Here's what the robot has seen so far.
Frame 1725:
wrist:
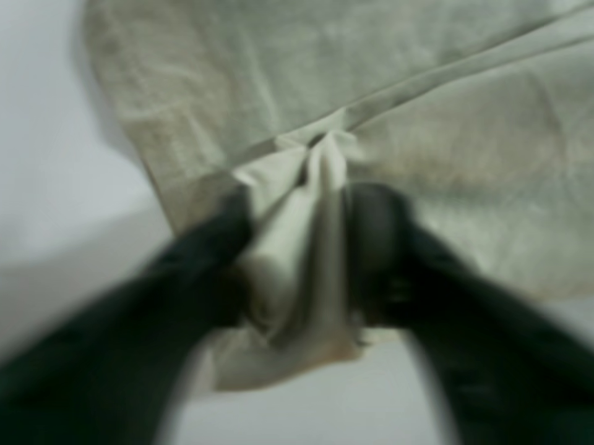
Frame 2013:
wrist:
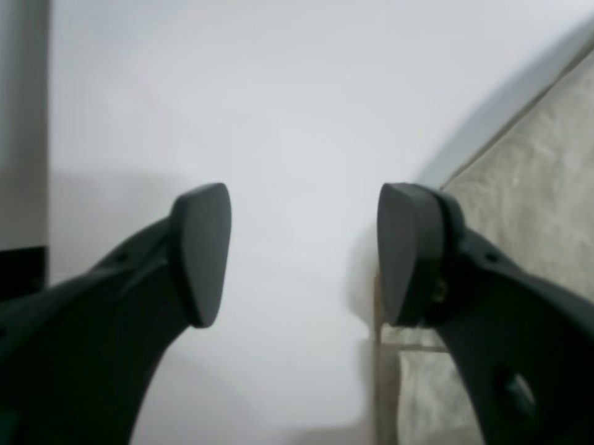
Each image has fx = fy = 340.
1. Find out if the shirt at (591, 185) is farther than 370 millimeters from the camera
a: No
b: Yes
a
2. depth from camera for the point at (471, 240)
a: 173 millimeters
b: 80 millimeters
b
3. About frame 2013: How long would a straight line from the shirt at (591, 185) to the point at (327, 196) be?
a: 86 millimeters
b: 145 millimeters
b
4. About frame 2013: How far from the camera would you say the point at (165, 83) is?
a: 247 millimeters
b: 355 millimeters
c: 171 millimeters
a
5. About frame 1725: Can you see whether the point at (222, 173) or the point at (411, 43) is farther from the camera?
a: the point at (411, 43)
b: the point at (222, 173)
b
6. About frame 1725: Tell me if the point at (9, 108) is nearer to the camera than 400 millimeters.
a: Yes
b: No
a
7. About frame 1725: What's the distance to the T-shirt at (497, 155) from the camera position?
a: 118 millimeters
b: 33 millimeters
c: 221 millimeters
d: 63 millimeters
a
